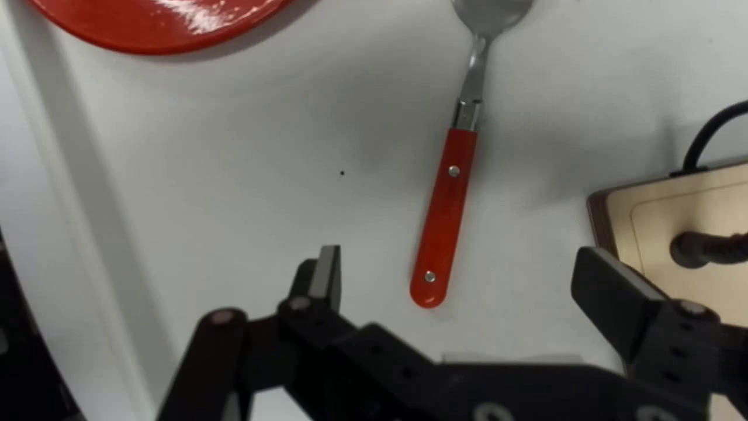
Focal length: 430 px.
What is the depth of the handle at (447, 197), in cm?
21.1
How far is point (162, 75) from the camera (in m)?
0.241
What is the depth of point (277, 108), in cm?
22.9
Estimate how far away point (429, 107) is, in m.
0.212
